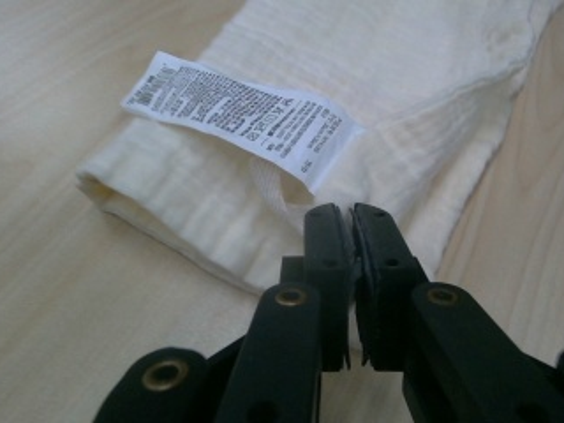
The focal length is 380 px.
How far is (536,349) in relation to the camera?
0.121 metres

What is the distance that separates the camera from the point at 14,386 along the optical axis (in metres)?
0.114

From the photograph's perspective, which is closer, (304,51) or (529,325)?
(529,325)

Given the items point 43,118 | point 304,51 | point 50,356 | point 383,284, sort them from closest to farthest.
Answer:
point 383,284 → point 50,356 → point 43,118 → point 304,51

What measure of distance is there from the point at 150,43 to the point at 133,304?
131 millimetres

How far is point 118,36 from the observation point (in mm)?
194

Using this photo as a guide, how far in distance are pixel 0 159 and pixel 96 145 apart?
34 millimetres

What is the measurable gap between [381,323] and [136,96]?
0.142 metres

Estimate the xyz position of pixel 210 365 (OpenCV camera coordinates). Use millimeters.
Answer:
(-11, 25, 62)

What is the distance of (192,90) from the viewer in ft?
0.515

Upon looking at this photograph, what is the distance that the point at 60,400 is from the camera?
112 millimetres

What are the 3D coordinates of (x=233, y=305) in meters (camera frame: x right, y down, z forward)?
(-0.015, 0.029, 0.119)

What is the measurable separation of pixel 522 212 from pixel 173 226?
0.133 meters

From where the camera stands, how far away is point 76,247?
0.447 ft

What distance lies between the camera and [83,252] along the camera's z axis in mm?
135

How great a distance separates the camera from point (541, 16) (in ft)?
0.703

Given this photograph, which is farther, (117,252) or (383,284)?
(117,252)

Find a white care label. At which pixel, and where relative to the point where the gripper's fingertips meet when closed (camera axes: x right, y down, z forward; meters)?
(242, 120), offset (-0.031, -0.040, 0.024)
